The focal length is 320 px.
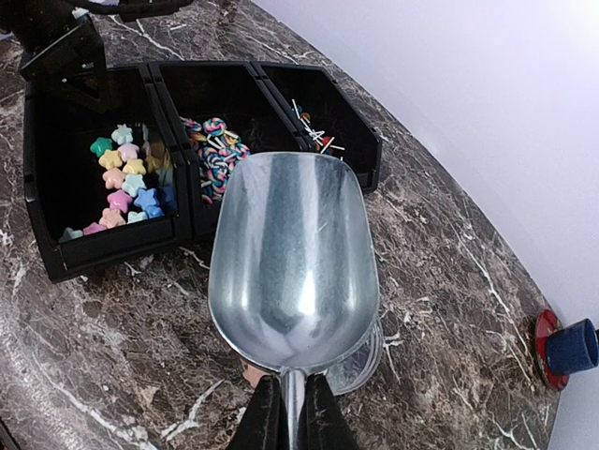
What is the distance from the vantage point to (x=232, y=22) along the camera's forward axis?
544 millimetres

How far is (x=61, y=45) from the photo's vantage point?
0.547 ft

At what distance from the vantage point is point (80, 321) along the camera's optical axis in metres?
0.219

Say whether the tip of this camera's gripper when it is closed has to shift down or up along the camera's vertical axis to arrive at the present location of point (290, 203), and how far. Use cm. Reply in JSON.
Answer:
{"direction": "up", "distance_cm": 6.1}

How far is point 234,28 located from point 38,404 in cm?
64.2

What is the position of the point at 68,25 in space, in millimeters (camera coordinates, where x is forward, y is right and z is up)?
(172, -170, 153)

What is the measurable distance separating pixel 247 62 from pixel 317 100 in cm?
11.5

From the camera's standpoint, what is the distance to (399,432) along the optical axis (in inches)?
10.68

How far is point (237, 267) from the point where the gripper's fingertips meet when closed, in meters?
0.049

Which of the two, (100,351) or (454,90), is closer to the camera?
(100,351)

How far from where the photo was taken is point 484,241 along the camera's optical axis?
491mm

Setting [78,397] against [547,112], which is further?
[547,112]

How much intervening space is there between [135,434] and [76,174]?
0.782 feet

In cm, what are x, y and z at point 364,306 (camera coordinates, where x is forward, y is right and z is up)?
(11.5, 2.8, -3.0)

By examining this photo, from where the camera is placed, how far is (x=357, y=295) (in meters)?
0.117

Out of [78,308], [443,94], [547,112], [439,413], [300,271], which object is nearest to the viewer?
[300,271]

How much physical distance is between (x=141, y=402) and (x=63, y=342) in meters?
0.081

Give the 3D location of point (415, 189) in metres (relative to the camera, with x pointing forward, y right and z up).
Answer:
(0.475, 0.195, 0.056)

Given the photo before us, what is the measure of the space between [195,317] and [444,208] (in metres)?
0.416

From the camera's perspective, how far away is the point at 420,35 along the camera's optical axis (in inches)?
19.00

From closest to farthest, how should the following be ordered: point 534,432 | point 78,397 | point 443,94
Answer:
point 78,397 < point 534,432 < point 443,94

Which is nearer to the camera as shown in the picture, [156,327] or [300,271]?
[300,271]

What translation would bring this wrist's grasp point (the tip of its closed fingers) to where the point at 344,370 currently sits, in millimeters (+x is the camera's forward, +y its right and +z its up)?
(175, 49, -80)

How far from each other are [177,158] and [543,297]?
688mm

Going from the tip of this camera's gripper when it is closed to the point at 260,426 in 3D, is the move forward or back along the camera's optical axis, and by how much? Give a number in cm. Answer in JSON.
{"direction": "back", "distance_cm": 3.0}

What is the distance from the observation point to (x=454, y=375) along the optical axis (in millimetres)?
331

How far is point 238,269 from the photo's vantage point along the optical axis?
12.0 cm
